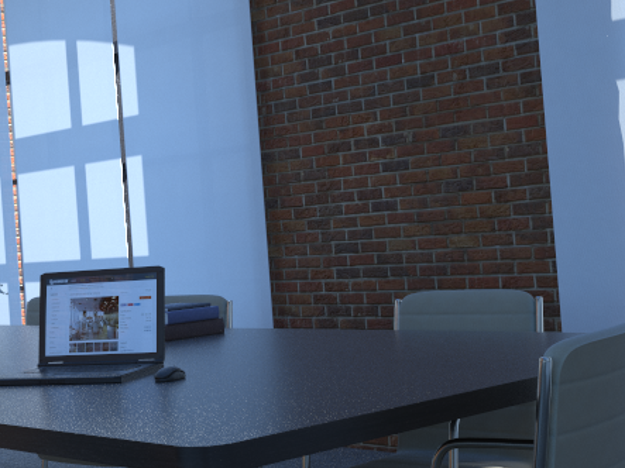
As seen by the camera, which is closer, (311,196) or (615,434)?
(615,434)

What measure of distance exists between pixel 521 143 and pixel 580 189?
41 centimetres

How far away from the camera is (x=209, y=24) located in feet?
23.3

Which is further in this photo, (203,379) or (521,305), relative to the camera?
(521,305)

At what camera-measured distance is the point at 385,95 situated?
632 centimetres

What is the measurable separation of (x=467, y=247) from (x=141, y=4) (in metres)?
2.74

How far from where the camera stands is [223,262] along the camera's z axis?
23.4ft

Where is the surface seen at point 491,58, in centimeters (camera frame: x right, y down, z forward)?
(82, -81, 587)

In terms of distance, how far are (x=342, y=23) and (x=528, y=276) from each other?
1.68 meters

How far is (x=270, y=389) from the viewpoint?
2809 millimetres

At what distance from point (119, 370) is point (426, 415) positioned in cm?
105

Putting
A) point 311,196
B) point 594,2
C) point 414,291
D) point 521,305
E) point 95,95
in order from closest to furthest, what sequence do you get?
point 521,305
point 594,2
point 414,291
point 311,196
point 95,95

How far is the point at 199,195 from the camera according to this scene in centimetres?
724

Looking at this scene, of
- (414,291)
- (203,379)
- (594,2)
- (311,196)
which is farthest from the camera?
(311,196)

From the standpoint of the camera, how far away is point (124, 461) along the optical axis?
2.23m

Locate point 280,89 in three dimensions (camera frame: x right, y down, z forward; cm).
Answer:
(-18, -79, 684)

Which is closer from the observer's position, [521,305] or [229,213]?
[521,305]

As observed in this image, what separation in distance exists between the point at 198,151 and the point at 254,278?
85cm

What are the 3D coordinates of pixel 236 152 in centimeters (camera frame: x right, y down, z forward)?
(-43, -46, 700)

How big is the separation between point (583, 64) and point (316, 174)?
5.65 ft

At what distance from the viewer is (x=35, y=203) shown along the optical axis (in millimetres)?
8444

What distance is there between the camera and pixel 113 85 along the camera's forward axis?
25.5ft

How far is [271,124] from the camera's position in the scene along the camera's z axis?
690cm
